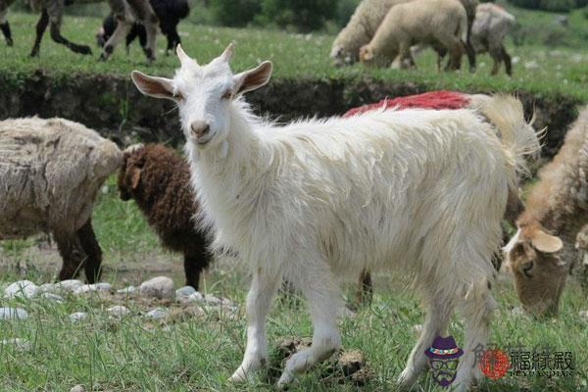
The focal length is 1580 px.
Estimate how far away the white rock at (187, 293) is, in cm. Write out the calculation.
Edge pixels: (175, 291), (196, 291)
Actual size ≈ 15.3 cm
Apparent size = 196 − 175 = 21 px
Depth = focal length × actual size ÷ apparent size = 1580 × 15.3 ÷ 21 = 1151.1 cm
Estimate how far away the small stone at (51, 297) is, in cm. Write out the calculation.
Edge pixels: (41, 294), (62, 300)
Actual size ≈ 13.4 cm
Apparent size = √((62 − 41)² + (300 − 294)²) = 22 px
Depth = focal length × actual size ÷ apparent size = 1580 × 13.4 ÷ 22 = 962.4 cm
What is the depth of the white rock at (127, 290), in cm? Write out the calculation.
Edge pixels: (116, 291), (136, 289)
Actual size ≈ 13.7 cm
Apparent size = √((136 − 116)² + (291 − 289)²) = 20 px
Depth = focal length × actual size ÷ apparent size = 1580 × 13.7 ÷ 20 = 1082.3 cm
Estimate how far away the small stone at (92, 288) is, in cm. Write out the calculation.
Edge pixels: (73, 290), (112, 286)
Actual size ≈ 25.3 cm
Apparent size = √((112 − 73)² + (290 − 286)²) = 39 px
Depth = focal length × actual size ÷ apparent size = 1580 × 25.3 ÷ 39 = 1025.0 cm
